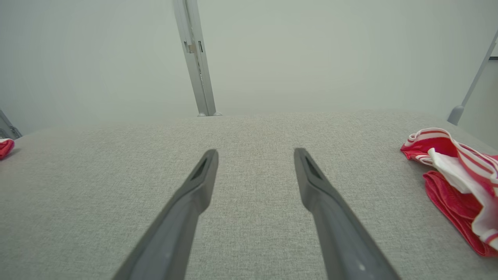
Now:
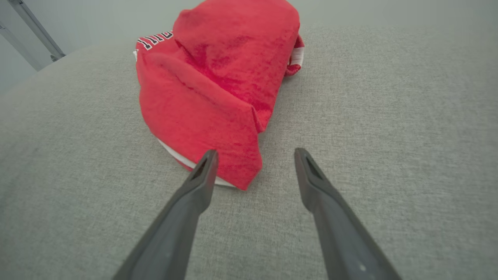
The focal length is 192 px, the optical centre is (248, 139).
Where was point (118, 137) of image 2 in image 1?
[66, 240]
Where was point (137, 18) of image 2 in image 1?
[98, 98]
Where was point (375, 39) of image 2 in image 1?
[283, 138]
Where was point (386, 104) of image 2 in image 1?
[280, 197]
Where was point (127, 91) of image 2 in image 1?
[79, 190]
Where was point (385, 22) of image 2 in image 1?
[293, 120]
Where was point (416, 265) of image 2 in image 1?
out of view
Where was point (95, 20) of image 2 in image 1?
[54, 98]
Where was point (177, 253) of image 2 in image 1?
on the gripper
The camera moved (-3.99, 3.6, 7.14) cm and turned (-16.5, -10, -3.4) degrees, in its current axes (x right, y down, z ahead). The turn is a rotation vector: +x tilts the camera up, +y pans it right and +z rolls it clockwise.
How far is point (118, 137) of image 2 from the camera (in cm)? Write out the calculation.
Same point in image 1: (66, 240)
Lens distortion: too large to triangulate
Estimated depth ≈ 18.6 cm
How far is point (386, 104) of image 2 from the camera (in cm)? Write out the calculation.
Same point in image 1: (280, 197)
Lens distortion: small
With the camera's turn undone = (280, 197) rotated by (16.5, 10, 3.4) degrees = (312, 144)
Parallax in x = 312 - 386 = -74 px
Pixels from centre = 312 - 248 = 64 px
Depth = (focal length * move right - pixels from centre * move ahead) / parallax = (192 * (-3.99) - 64 * 7.14) / (-74) = (-766.08 - 456.96) / (-74) = -1223.04 / (-74) = 16.5 cm
